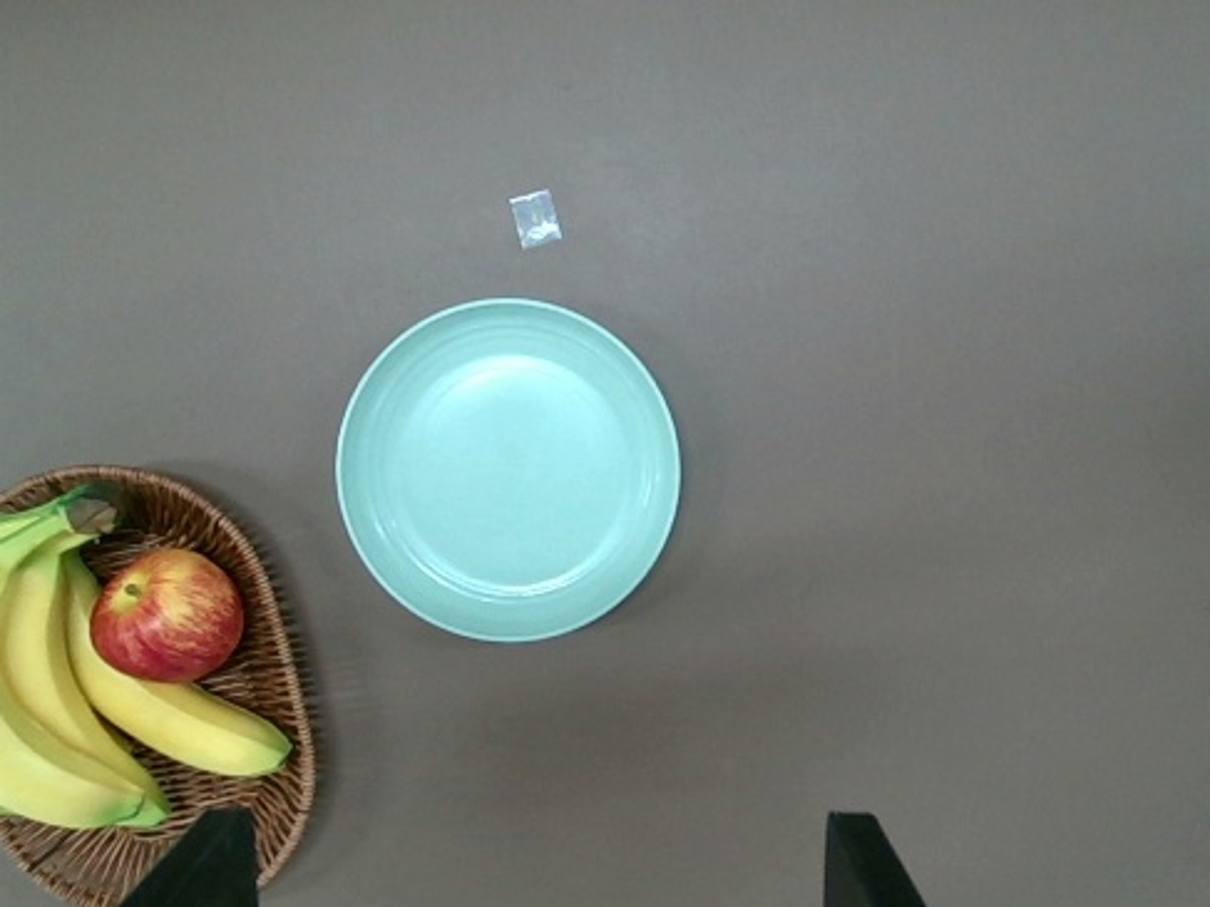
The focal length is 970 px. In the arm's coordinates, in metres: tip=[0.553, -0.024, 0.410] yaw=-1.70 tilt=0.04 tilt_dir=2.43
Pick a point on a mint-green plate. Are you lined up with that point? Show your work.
Mint-green plate: at (505, 446)
Where the gripper would land: (603, 487)
Offset right in the image ≈ -0.057 m
Offset up in the image ≈ 0.026 m
Image right, in the arm's axes = (cos(yaw), sin(yaw)) = (cos(-1.70), sin(-1.70)) = (-0.129, -0.992)
Image up, in the arm's axes = (-sin(yaw), cos(yaw)) = (0.992, -0.129)
Move = offset right × image right + offset up × image up = -0.057 × (-0.129, -0.992) + 0.026 × (0.992, -0.129) = (0.033, 0.053) m
New position = tip + move = (0.553, -0.024) + (0.033, 0.053) = (0.586, 0.029) m
Distance to move = √(0.033² + 0.053²) = 0.062 m
Lined up (within 0.02 m)? 0.062 ≥ 0.02, so no
